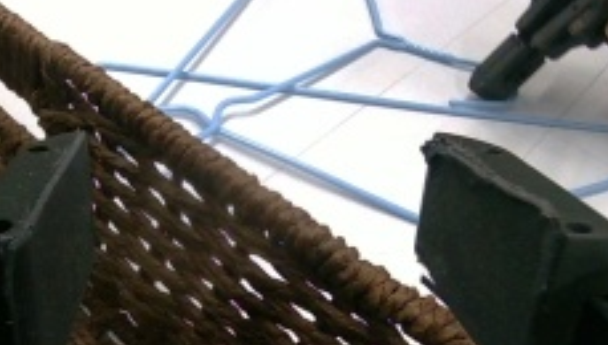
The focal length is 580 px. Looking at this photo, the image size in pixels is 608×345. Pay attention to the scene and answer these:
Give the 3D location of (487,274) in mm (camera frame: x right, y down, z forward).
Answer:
(29, 17, 96)

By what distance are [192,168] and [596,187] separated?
292 millimetres

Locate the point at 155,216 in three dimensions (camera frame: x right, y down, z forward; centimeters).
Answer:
(-4.5, 1.3, 17.1)

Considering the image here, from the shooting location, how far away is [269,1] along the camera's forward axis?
1.427 ft

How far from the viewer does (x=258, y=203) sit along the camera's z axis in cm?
14.0

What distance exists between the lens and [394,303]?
0.414ft

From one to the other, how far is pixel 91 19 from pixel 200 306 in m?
0.270

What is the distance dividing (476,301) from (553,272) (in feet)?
0.060

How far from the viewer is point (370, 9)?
0.454 metres

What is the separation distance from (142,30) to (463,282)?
1.065 ft

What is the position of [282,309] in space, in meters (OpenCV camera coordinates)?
(-0.006, 0.036, 0.151)

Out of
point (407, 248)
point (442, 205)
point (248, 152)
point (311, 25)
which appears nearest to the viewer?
point (442, 205)

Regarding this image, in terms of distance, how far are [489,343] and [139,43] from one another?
1.060 ft

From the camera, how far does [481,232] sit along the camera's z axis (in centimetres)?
9.9

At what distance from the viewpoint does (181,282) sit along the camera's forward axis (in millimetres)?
174

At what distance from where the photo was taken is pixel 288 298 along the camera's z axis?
148 millimetres

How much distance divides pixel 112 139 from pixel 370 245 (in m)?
0.162

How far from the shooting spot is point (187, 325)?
18.1 cm

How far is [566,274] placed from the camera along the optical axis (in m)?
0.083

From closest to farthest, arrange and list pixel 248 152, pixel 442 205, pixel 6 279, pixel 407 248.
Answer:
pixel 6 279, pixel 442 205, pixel 407 248, pixel 248 152

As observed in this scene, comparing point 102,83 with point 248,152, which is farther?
point 248,152

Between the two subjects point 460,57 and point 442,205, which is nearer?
point 442,205

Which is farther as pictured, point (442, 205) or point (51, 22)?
point (51, 22)
